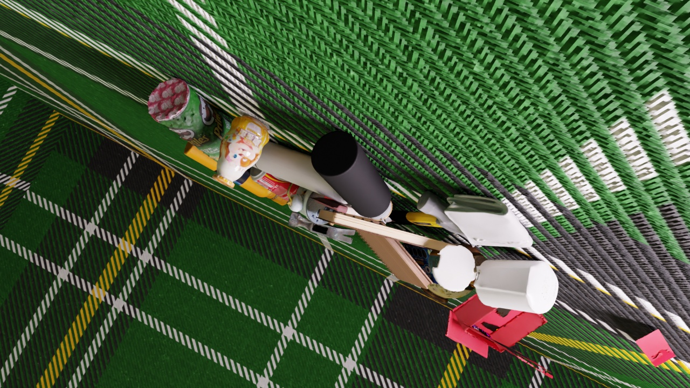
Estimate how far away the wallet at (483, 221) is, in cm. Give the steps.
Opposite edges: (447, 198), (532, 244)
Actual size across the line of sight ≈ 11.9 cm
Apparent size = √((532 − 447)² + (244 − 198)²) = 97 px
Focal length ≈ 490 px
Depth = focal length × actual size ÷ apparent size = 490 × 11.9 ÷ 97 = 60.1 cm
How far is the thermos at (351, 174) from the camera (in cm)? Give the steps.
Opposite edges: (319, 138), (390, 213)
Actual size across the line of sight ≈ 14.4 cm
Apparent size = √((390 − 319)² + (213 − 138)²) = 103 px
Depth = focal length × actual size ÷ apparent size = 490 × 14.4 ÷ 103 = 68.5 cm
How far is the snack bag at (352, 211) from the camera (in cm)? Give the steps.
Opposite edges: (312, 199), (392, 206)
Actual size across the line of sight ≈ 13.2 cm
Apparent size = √((392 − 312)² + (206 − 199)²) = 80 px
Depth = focal length × actual size ÷ apparent size = 490 × 13.2 ÷ 80 = 80.8 cm
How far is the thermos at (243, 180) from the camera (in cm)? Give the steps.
Opposite edges: (185, 147), (286, 204)
Actual size across the line of sight ≈ 24.0 cm
Apparent size = √((286 − 185)² + (204 − 147)²) = 116 px
Depth = focal length × actual size ÷ apparent size = 490 × 24.0 ÷ 116 = 101.4 cm
